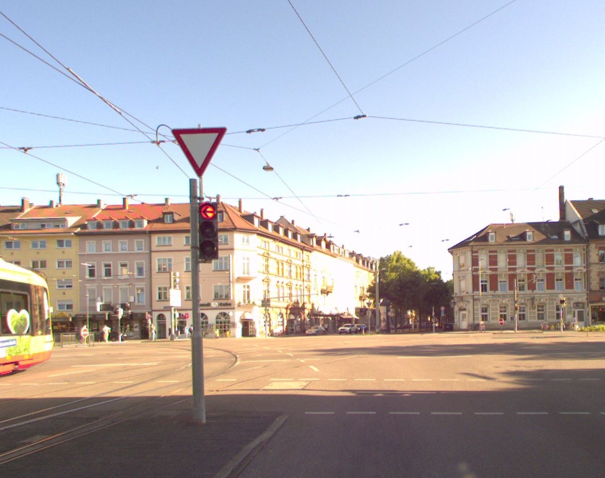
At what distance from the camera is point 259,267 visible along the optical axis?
62.4m

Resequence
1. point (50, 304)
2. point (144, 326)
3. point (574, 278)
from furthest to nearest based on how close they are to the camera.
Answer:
1. point (144, 326)
2. point (574, 278)
3. point (50, 304)

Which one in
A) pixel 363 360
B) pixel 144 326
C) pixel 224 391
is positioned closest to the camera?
pixel 224 391

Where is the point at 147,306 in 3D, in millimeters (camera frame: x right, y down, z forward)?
(-20306, 9245, 61389)

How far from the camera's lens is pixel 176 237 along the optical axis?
62330mm

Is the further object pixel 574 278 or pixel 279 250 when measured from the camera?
pixel 279 250

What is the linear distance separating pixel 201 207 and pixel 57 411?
14.2 ft

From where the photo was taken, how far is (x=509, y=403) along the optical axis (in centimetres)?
689

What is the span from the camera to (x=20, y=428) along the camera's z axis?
6.36 meters

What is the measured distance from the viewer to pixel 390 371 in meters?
11.6

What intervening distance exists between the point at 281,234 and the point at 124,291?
24241 mm

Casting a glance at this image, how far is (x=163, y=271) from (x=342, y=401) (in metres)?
57.8

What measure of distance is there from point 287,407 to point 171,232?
189ft

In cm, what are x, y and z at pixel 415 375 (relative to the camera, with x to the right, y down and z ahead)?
(294, 345, 1057)

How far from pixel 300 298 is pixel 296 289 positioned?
176cm

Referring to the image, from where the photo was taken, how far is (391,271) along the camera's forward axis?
6706 centimetres

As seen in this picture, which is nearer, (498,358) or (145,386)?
(145,386)

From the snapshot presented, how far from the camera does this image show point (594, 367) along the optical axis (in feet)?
37.0

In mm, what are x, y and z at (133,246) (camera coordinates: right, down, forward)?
(-22016, 1484, 63083)

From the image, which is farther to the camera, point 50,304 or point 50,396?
point 50,304

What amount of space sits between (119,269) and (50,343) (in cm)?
4974

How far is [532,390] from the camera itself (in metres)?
7.98

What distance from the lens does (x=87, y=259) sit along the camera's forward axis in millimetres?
63738
